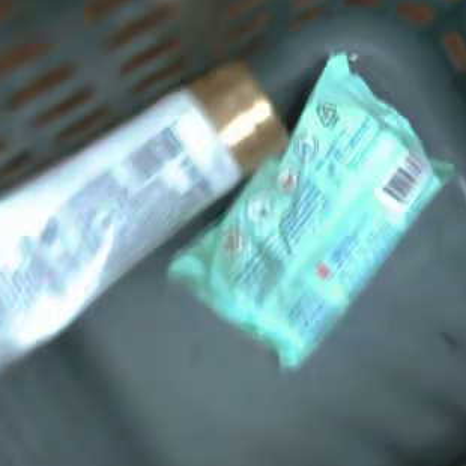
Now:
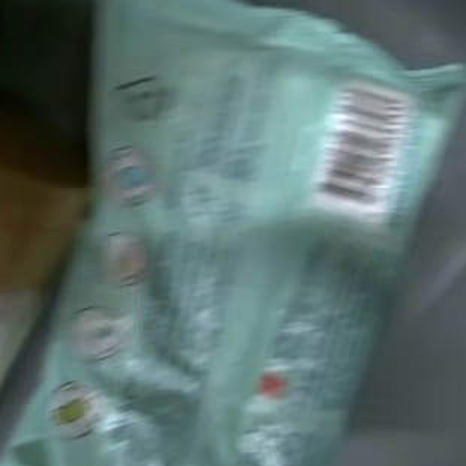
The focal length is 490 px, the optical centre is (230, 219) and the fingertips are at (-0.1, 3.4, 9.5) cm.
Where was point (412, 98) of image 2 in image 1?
[430, 168]
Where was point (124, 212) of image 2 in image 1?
[295, 162]
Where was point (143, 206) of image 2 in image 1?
[304, 163]
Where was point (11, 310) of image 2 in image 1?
[232, 179]
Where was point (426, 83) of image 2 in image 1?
[436, 165]
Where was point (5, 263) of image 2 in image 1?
[251, 155]
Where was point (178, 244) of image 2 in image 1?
[309, 185]
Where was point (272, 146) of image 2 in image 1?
[369, 161]
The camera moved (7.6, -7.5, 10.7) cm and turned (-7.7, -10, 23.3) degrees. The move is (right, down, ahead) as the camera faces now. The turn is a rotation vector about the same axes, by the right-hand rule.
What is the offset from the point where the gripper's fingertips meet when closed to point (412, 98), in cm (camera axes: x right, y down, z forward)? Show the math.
Same point in image 1: (430, 168)
Lens distortion: small
With the camera's turn undone = (430, 168) rotated by (7.7, 10, -23.3) degrees = (489, -10)
Disparity in y = -10 − 98 = -108 px
Pixels from centre = -10 − 219 = -229 px
Depth = (focal length × move down − pixels from centre × move ahead) ÷ disparity = (490 × (-7.5) − (-229) × 10.7) ÷ (-108) = (-3675 − (-2450.3)) ÷ (-108) = -1224.7 ÷ (-108) = 11.3 cm
Right of the camera = (x − centre x) × depth ÷ focal length = (412 − 230) × 11.3 ÷ 490 = 4.2 cm
Down from the camera = (y − centre y) × depth ÷ focal length = (98 − 219) × 11.3 ÷ 490 = -2.8 cm
From the fingertips = (right, down, depth) − fingertips = (4.2, -2.8, 11.3) − (-0.1, 3.4, 9.5) = (4.3, -6.2, 1.8) cm
Between the fingers? no
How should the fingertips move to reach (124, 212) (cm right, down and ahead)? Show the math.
Same point in image 1: (295, 162)
Lens distortion: small
With the camera's turn undone = (295, 162) rotated by (7.7, 10, -23.3) degrees = (342, 52)
Disparity in x = 342 − 124 = 218 px
Pixels from centre = 342 − 230 = 112 px
Depth = (focal length × move right − pixels from centre × move ahead) ÷ disparity = (490 × 7.6 − 112 × 10.7) ÷ 218 = (3724 − 1198.4) ÷ 218 = 2525.6 ÷ 218 = 11.6 cm
Right of the camera = (x − centre x) × depth ÷ focal length = (124 − 230) × 11.6 ÷ 490 = -2.5 cm
Down from the camera = (y − centre y) × depth ÷ focal length = (212 − 219) × 11.6 ÷ 490 = -0.2 cm
From the fingertips = (right, down, depth) − fingertips = (-2.5, -0.2, 11.6) − (-0.1, 3.4, 9.5) = (-2.4, -3.6, 2.1) cm
Between the fingers? no
